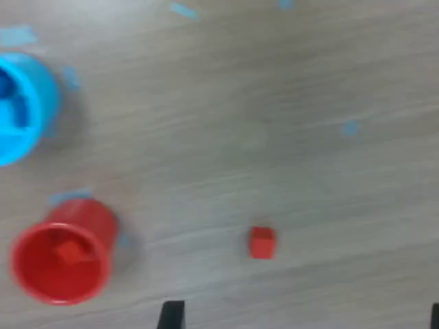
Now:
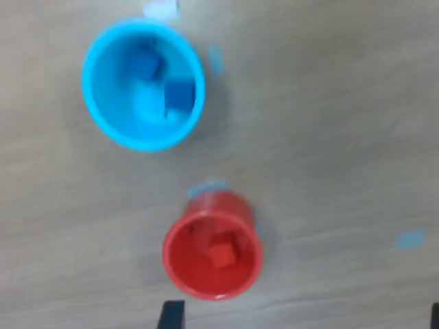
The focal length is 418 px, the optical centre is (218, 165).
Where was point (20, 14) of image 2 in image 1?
out of view
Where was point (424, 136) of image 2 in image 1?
[270, 149]
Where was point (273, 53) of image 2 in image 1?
[123, 69]
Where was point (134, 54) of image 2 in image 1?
out of view
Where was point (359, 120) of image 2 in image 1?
[210, 133]
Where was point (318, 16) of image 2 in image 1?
[162, 37]
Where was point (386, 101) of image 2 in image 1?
[233, 116]
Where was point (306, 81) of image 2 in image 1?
[158, 97]
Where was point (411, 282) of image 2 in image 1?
[271, 279]
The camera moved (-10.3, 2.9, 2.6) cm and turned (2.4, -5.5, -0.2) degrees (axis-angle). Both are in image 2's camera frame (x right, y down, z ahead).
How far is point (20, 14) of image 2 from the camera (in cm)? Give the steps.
Same point in image 1: out of view, so can't triangulate
Depth by eye: about 39.5 cm
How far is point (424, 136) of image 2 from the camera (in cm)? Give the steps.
Same point in image 1: (270, 149)
Lens distortion: small
With the camera's turn undone = (270, 149) rotated by (-2.4, 5.5, 0.2) degrees = (311, 167)
Parallax in x = 311 - 424 = -113 px
Pixels from centre = 311 - 218 = 93 px
Depth = (focal length * move right - pixels from centre * move ahead) / parallax = (418 * (-10.3) - 93 * 2.6) / (-113) = (-4305.4 - 241.8) / (-113) = -4547.2 / (-113) = 40.2 cm
